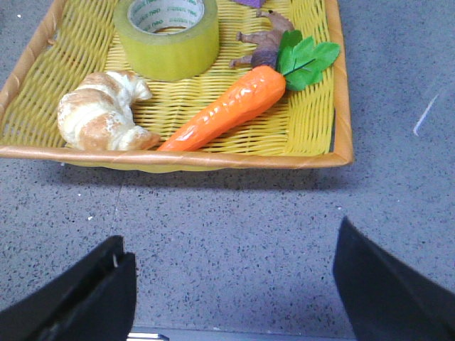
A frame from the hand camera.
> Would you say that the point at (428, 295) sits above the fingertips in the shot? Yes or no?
No.
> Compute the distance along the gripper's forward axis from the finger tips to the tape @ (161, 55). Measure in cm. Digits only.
27.1
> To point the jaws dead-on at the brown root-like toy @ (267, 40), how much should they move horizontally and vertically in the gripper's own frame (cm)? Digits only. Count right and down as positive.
[3.9, -6.1]
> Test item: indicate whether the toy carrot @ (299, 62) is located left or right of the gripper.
right
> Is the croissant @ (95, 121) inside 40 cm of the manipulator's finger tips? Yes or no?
Yes.
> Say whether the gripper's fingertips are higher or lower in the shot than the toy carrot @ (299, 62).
Lower.
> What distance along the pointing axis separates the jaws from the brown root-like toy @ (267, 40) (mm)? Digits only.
292
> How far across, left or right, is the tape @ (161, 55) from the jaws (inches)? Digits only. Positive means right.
-2.7
